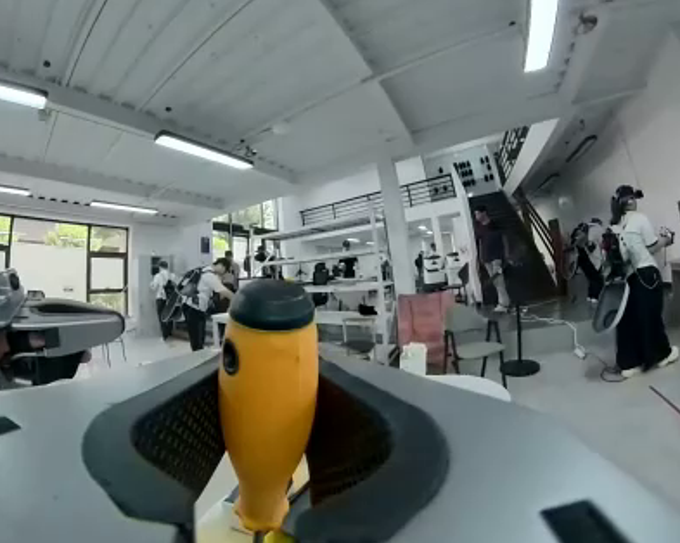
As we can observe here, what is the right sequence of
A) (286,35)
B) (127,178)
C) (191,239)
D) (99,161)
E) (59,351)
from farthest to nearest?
(191,239)
(127,178)
(99,161)
(286,35)
(59,351)

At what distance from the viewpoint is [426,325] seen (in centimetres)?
321.7

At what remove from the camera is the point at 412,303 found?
3.354 m

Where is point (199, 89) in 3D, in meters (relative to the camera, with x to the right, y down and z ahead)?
(-1.196, -1.643, 1.773)

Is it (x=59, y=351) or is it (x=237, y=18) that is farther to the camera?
(x=237, y=18)

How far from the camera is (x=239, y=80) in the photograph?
1813 mm

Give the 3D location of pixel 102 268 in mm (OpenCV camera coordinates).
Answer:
(-5388, 156, 4546)

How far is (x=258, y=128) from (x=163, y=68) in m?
1.367

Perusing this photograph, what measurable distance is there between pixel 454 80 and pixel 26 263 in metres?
8.025

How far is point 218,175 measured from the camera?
3816 mm

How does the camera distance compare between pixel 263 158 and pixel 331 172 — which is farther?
pixel 331 172

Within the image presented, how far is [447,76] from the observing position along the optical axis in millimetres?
2200

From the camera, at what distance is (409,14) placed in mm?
1407

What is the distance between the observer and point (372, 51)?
69.39 inches

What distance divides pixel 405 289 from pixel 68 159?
502.7 centimetres

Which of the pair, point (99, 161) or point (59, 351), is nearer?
point (59, 351)

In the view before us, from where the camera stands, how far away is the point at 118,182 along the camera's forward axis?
3177mm

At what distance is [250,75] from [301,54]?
498 millimetres

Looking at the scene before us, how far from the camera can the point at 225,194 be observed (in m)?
4.892

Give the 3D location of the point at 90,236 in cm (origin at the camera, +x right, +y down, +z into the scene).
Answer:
(-558.8, -60.6, 424.5)

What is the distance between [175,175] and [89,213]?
301.1 centimetres

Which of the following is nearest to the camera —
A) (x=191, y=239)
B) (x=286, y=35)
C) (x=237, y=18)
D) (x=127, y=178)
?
(x=237, y=18)

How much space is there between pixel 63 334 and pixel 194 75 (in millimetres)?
2420
